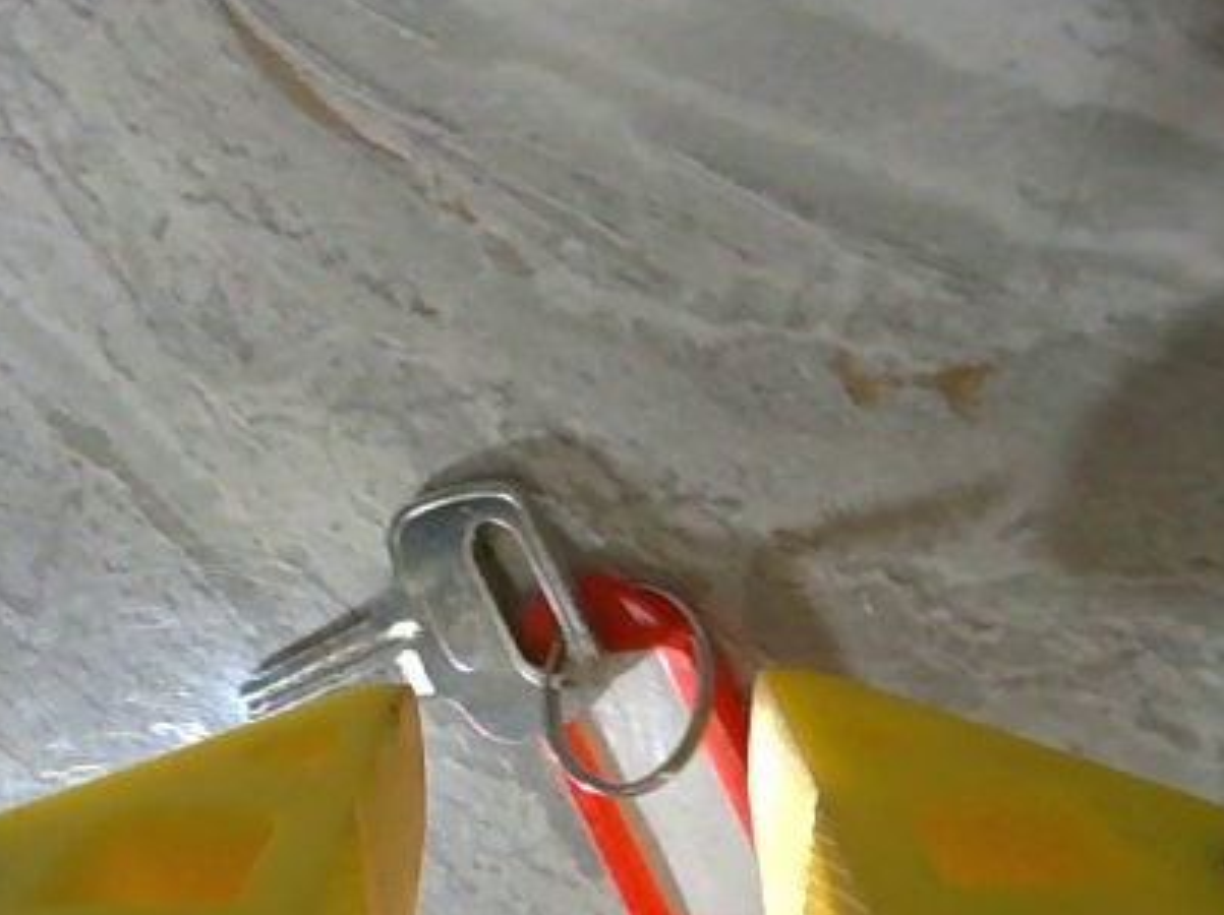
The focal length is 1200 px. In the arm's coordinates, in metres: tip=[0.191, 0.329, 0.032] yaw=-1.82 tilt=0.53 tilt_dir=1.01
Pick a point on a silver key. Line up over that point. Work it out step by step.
Silver key: at (459, 605)
Going straight down, the gripper lands at: (670, 640)
Error right in the picture ≈ -0.023 m
Error up in the picture ≈ -0.004 m
Picture right, in the arm's axes = (cos(yaw), sin(yaw)) = (cos(-1.82), sin(-1.82)) = (-0.247, -0.969)
Picture up, in the arm's axes = (-sin(yaw), cos(yaw)) = (0.969, -0.247)
Move = error right × picture right + error up × picture up = -0.023 × (-0.247, -0.969) + (-0.004) × (0.969, -0.247) = (0.002, 0.023) m
New position = tip + move = (0.191, 0.329) + (0.002, 0.023) = (0.193, 0.352) m
Distance to move = √(0.002² + 0.023²) = 0.023 m
Already lined up (within 0.02 m)? 0.023 ≥ 0.02, so no
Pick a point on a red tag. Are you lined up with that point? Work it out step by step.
Red tag: at (669, 849)
Going straight down, the gripper lands at: (670, 640)
Error right in the picture ≈ -0.001 m
Error up in the picture ≈ -0.025 m
Picture right, in the arm's axes = (cos(yaw), sin(yaw)) = (cos(-1.82), sin(-1.82)) = (-0.247, -0.969)
Picture up, in the arm's axes = (-sin(yaw), cos(yaw)) = (0.969, -0.247)
Move = error right × picture right + error up × picture up = -0.001 × (-0.247, -0.969) + (-0.025) × (0.969, -0.247) = (-0.024, 0.007) m
New position = tip + move = (0.191, 0.329) + (-0.024, 0.007) = (0.167, 0.336) m
Distance to move = √((-0.024)² + 0.007²) = 0.025 m
Lined up (within 0.02 m)? 0.025 ≥ 0.02, so no
